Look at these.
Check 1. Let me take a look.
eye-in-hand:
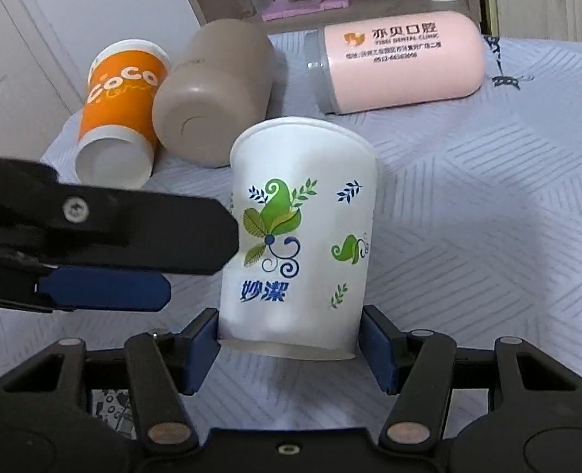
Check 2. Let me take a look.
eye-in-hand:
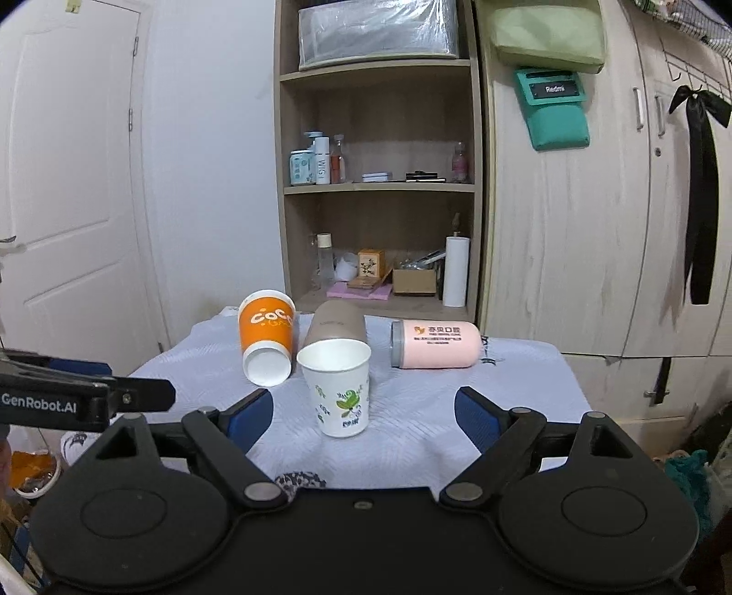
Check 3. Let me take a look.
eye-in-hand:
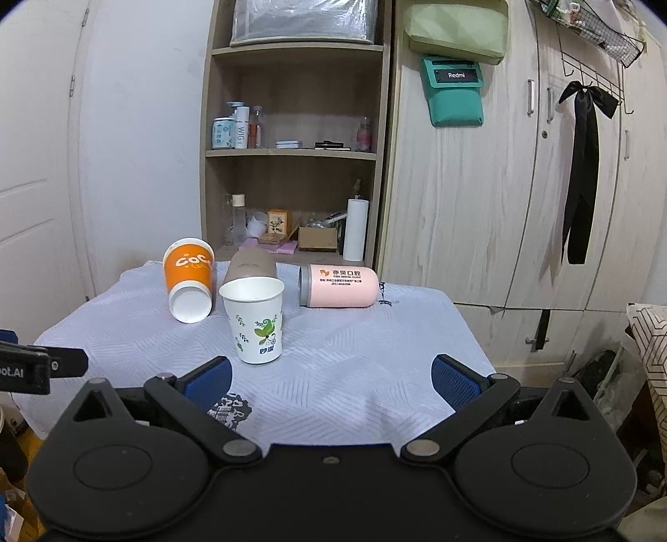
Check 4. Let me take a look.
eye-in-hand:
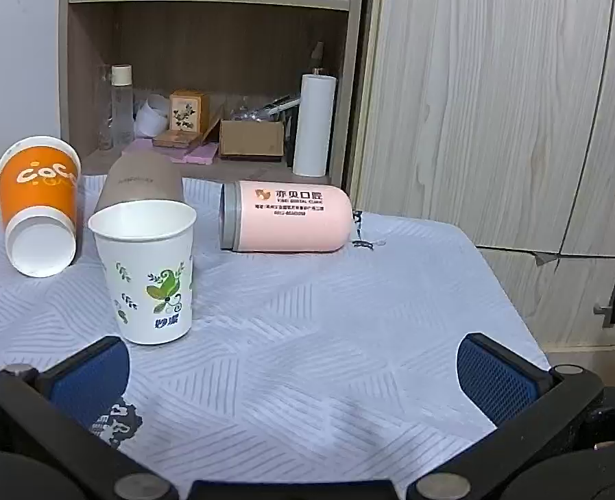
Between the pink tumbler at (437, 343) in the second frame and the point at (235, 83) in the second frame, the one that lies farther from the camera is the point at (235, 83) in the second frame.
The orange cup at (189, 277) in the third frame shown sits 15.2 in from the camera.
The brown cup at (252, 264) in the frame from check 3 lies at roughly 15.8 in from the camera.
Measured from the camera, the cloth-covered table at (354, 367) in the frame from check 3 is 13.1 in away.
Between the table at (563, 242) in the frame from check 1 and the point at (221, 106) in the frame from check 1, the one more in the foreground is the table at (563, 242) in the frame from check 1.
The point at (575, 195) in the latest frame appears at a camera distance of 30.7 in.
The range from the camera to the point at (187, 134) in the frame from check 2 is 44.4 in.
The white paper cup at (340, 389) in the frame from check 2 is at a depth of 11.5 in.
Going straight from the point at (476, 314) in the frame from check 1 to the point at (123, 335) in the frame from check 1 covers 6.9 in.
